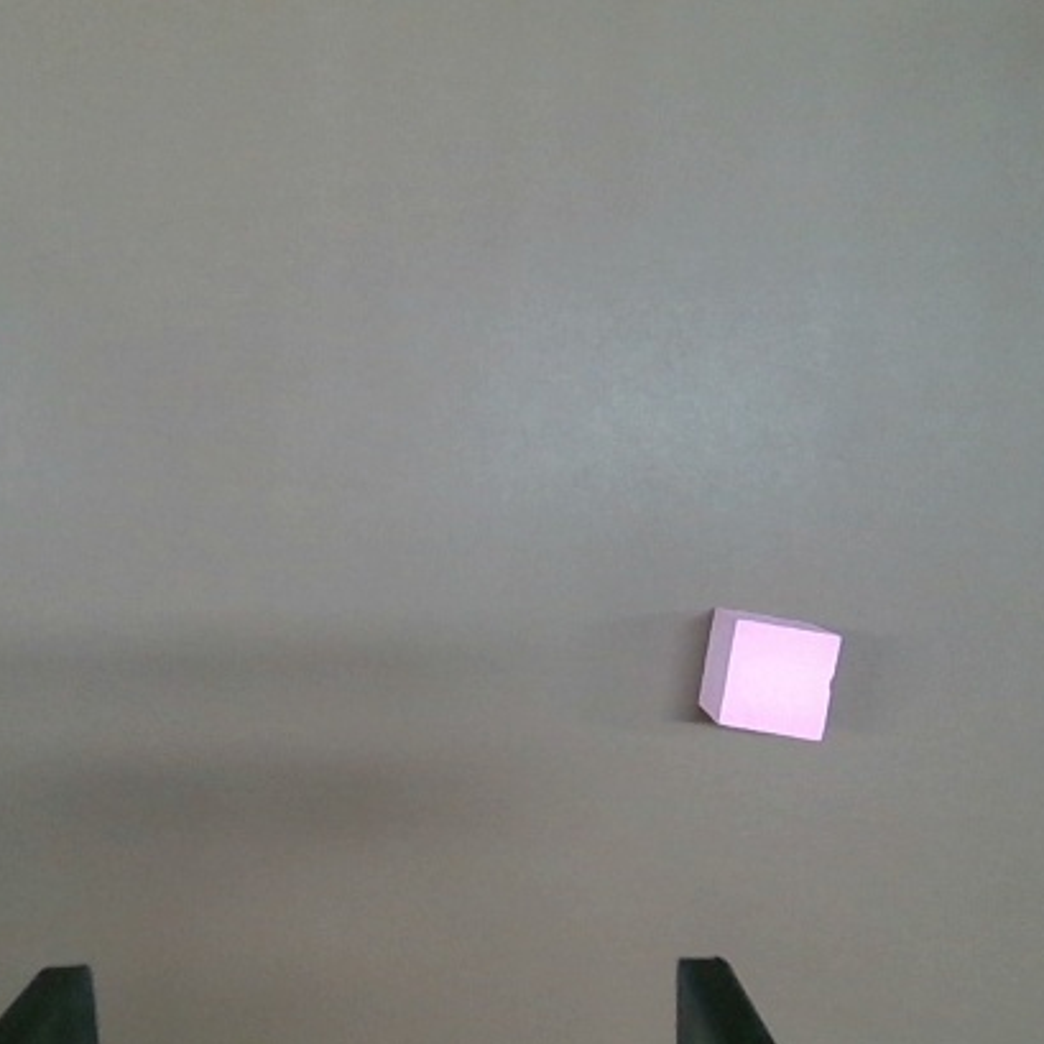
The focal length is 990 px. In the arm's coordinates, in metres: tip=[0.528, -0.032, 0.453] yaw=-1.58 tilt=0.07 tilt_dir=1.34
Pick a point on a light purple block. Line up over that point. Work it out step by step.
Light purple block: pixel (769, 667)
Where the gripper would land: (478, 633)
Gap right in the picture ~ 0.168 m
Gap up in the picture ~ -0.014 m
Picture right, in the arm's axes = (cos(yaw), sin(yaw)) = (cos(-1.58), sin(-1.58)) = (-0.009, -1.000)
Picture up, in the arm's axes = (-sin(yaw), cos(yaw)) = (1.000, -0.009)
Move = gap right * picture right + gap up * picture up = 0.168 * (-0.009, -1.000) + (-0.014) * (1.000, -0.009) = (-0.016, -0.168) m
New position = tip + move = (0.528, -0.032) + (-0.016, -0.168) = (0.512, -0.200) m
Distance to move = sqrt((-0.016)**2 + (-0.168)**2) = 0.169 m
Already lined up (within 0.02 m)? 0.169 >= 0.02, so no
